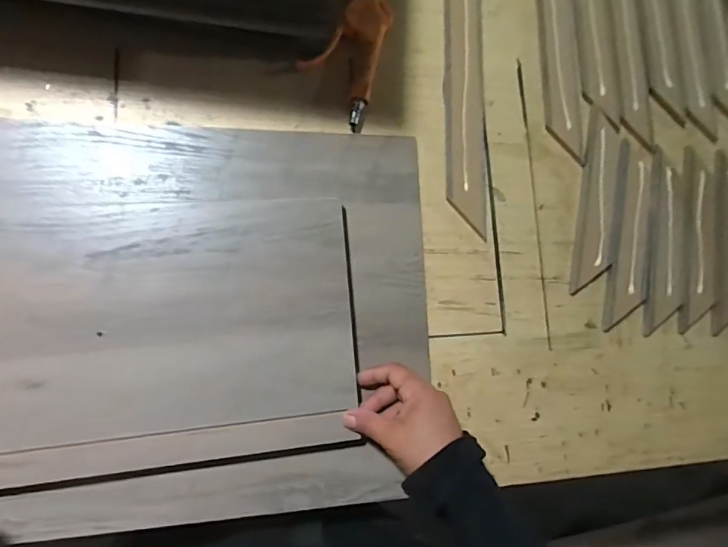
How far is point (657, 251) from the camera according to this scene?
0.52m

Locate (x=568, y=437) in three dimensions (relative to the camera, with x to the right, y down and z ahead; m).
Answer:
(0.220, 0.177, 0.491)

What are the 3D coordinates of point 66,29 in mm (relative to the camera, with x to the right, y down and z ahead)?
(-294, -241, 451)

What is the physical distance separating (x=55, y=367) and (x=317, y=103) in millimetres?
358

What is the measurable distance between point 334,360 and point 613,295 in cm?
31.6

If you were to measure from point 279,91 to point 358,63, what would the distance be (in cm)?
9.2

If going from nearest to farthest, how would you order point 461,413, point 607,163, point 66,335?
point 66,335, point 461,413, point 607,163

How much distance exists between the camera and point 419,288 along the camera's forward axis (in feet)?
1.56

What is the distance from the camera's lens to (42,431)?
37.2 cm

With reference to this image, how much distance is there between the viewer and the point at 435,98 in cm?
50.4

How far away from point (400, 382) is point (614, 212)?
31.9cm

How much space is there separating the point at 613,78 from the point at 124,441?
638 mm

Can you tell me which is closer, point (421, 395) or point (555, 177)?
point (421, 395)

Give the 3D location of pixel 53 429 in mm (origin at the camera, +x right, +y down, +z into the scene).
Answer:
(-255, 128, 374)

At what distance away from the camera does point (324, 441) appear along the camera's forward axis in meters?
0.42

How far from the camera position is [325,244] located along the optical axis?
43.9cm

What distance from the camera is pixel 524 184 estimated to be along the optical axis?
20.15 inches

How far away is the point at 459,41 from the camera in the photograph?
1.683ft

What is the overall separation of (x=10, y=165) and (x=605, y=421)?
2.117 ft

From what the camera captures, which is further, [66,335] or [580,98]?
[580,98]

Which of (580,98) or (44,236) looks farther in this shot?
(580,98)

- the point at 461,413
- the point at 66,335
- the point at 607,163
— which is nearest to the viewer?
the point at 66,335

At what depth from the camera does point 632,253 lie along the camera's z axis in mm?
514
